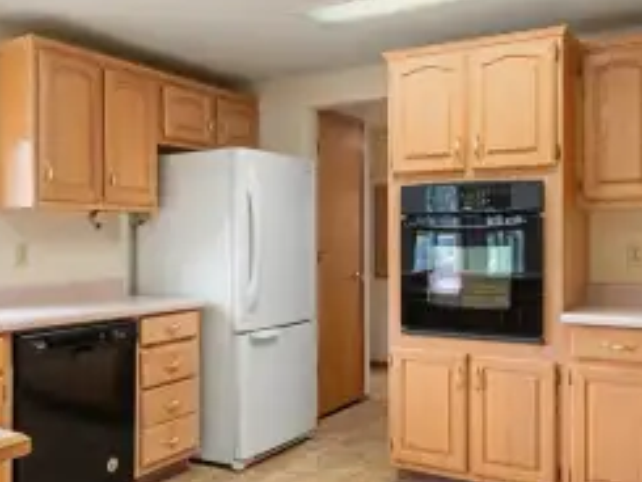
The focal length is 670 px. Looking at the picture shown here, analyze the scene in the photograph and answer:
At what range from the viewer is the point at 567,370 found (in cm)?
290

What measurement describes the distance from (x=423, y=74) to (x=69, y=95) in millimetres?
1745

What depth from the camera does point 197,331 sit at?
3.71 meters

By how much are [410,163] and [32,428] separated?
2.06 m

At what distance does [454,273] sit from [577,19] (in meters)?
1.42

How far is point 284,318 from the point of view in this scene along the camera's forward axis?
3902mm

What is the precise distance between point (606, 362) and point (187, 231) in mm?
2285

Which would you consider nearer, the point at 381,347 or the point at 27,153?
the point at 27,153

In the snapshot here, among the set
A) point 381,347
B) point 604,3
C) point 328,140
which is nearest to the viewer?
point 604,3

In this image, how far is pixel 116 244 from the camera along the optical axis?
13.1 ft

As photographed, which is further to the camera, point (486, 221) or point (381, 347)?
point (381, 347)

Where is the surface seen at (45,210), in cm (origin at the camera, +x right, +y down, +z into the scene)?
(-140, -16, 351)

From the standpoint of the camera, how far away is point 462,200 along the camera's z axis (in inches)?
124

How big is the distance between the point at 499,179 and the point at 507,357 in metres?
0.82

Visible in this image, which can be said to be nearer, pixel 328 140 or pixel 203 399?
pixel 203 399

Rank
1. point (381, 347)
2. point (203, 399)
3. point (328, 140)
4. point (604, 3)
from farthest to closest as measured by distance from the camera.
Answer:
point (381, 347) → point (328, 140) → point (203, 399) → point (604, 3)

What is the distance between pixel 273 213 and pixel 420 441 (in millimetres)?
1472

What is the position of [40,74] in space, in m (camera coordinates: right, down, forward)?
(-1.32, -0.79, 3.25)

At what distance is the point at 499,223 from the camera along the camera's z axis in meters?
3.06

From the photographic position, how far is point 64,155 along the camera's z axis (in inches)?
132

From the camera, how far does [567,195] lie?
3.00 m

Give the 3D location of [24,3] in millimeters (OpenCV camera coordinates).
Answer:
(-1364, -1101, 3183)

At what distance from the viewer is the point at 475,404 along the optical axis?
122 inches
